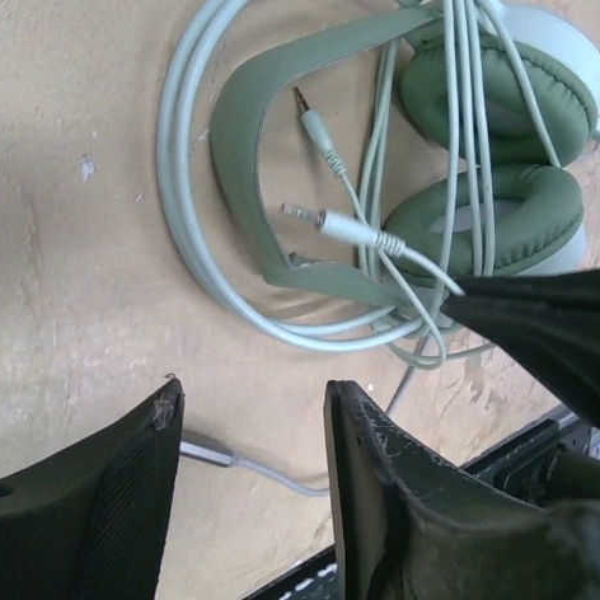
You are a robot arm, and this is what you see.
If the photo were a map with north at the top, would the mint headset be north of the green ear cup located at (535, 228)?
yes

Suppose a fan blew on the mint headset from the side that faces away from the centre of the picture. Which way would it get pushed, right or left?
left

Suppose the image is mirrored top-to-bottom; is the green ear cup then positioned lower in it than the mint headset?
no

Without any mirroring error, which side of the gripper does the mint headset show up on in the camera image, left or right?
right

